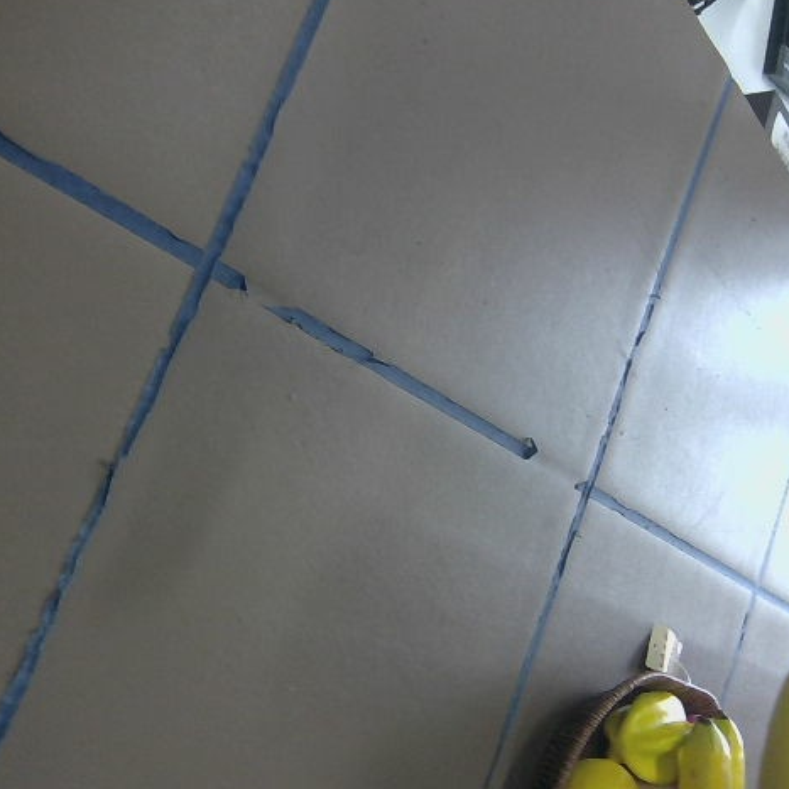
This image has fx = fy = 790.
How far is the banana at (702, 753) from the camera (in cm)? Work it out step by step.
Actual span ~ 4.2 cm
Edges: (678, 753), (730, 753)
Span in pixels = 730 - 678 = 52 px
Depth = focal length * actual span / span in pixels = 790 * 4.2 / 52 = 63.8 cm
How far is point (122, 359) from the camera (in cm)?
36.8
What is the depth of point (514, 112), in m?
0.524
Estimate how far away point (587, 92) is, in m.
0.573
